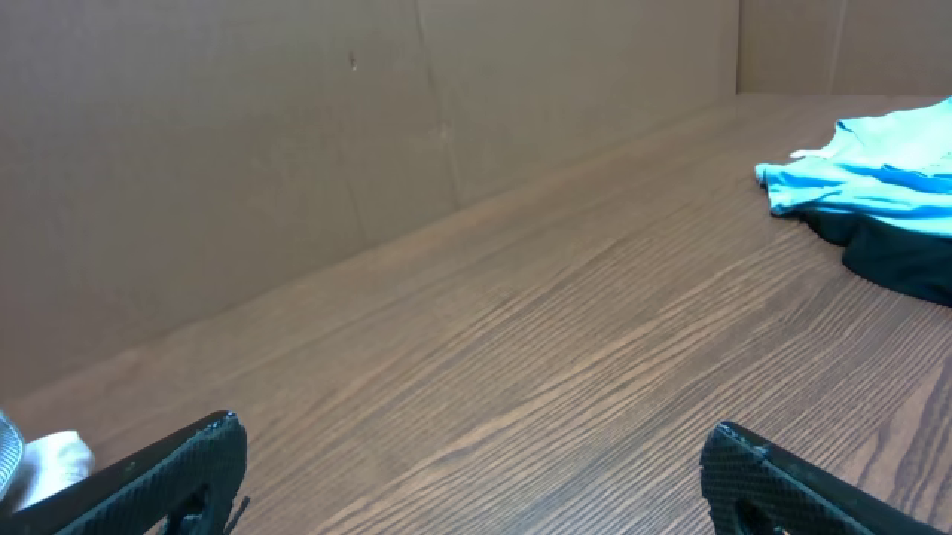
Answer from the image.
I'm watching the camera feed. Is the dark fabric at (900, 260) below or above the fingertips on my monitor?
above
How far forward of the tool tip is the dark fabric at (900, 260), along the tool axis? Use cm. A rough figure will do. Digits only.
28
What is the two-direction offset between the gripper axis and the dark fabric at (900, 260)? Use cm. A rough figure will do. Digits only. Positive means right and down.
(34, 9)
